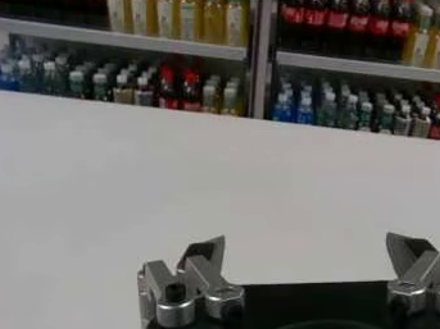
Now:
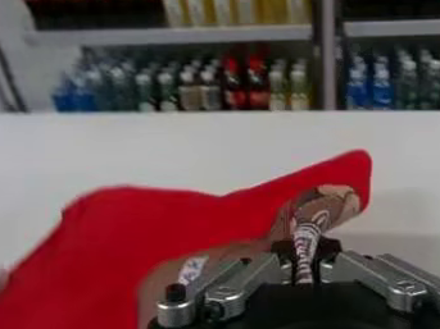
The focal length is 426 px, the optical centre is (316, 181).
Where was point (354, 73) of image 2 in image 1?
[282, 97]
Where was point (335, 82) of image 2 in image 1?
[264, 103]
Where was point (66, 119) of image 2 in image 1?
[17, 97]
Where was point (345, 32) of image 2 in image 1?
[277, 60]
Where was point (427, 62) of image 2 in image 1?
[346, 95]
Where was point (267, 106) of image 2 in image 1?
hidden
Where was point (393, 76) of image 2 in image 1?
[315, 104]
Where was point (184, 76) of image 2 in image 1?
[119, 78]
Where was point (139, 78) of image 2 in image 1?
[71, 74]
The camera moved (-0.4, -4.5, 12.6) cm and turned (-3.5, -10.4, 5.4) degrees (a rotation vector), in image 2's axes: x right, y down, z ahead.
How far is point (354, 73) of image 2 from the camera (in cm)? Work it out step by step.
Match in image 1: (282, 97)
Lens distortion: small
Without the rotation = (282, 97) rotated by (3.5, 10.4, -5.4) degrees = (350, 70)
Disparity in x = 350 − 354 = -4 px, too small to triangulate
Estimated depth ≈ 133.8 cm
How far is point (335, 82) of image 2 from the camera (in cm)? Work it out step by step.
Match in image 1: (264, 103)
Lens distortion: small
Without the rotation = (264, 103) rotated by (3.5, 10.4, -5.4) degrees = (333, 78)
Disparity in y = 78 − 82 = -4 px, too small to triangulate
Estimated depth ≈ 124.5 cm
